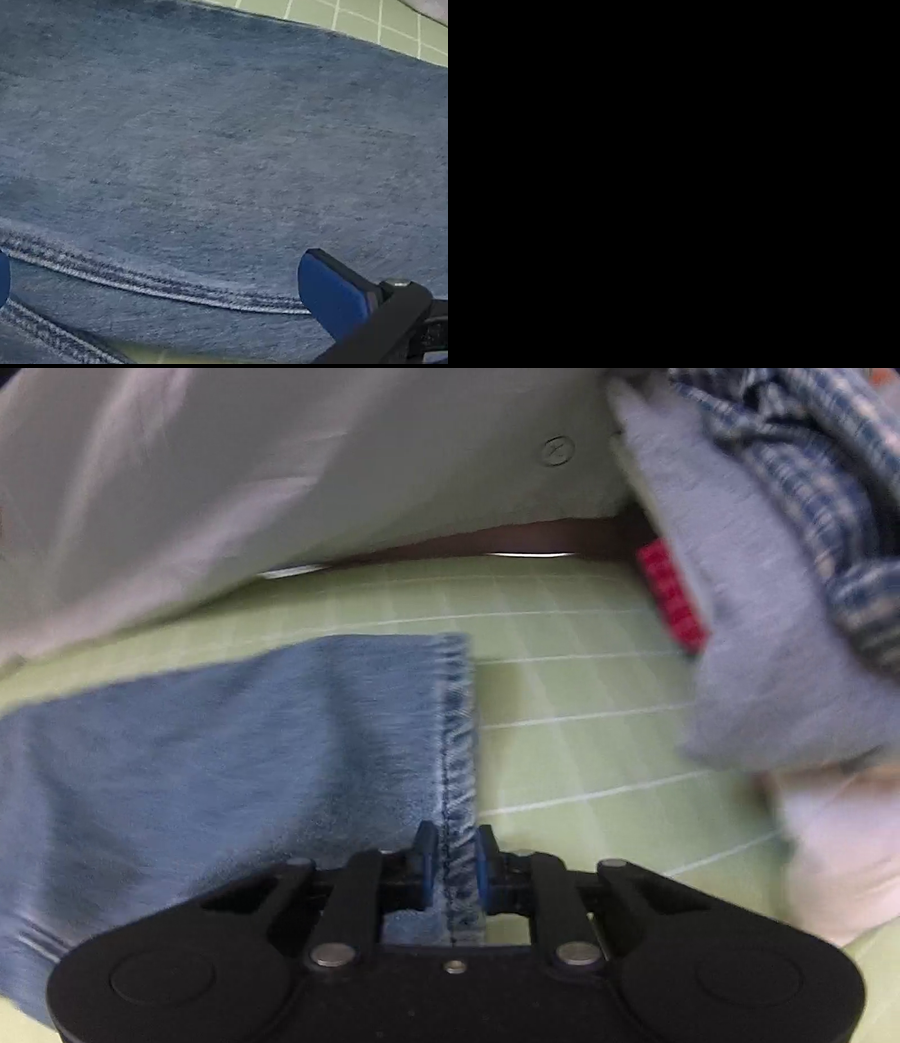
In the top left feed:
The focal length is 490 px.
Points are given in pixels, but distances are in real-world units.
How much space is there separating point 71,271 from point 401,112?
23.5cm

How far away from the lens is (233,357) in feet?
0.74

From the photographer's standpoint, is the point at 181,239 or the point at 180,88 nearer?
the point at 181,239

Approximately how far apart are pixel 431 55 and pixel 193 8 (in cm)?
19.7

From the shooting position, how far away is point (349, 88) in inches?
12.59

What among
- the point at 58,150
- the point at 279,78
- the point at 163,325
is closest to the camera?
the point at 163,325

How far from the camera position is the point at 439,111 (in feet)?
1.08

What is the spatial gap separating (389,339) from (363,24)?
335 mm

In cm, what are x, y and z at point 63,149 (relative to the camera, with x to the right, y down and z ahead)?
(-8.8, -1.7, 26.1)

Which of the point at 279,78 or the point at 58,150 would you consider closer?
the point at 58,150

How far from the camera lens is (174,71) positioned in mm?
300

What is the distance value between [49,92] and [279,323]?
18.5 centimetres

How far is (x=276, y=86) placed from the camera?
1.015 ft

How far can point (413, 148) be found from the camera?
1.003 ft

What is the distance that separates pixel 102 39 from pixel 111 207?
11.8 centimetres

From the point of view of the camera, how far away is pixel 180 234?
25.0cm

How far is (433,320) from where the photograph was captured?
9.2 cm

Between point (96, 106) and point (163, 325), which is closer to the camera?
point (163, 325)

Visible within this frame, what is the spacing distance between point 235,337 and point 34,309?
9.5 cm

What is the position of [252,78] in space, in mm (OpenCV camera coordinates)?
(19, -65, 308)

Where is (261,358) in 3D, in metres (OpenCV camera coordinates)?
(0.020, 0.085, 0.227)

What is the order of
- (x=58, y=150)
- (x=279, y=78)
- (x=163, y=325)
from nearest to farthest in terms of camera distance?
1. (x=163, y=325)
2. (x=58, y=150)
3. (x=279, y=78)

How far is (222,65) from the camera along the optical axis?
30.9 cm
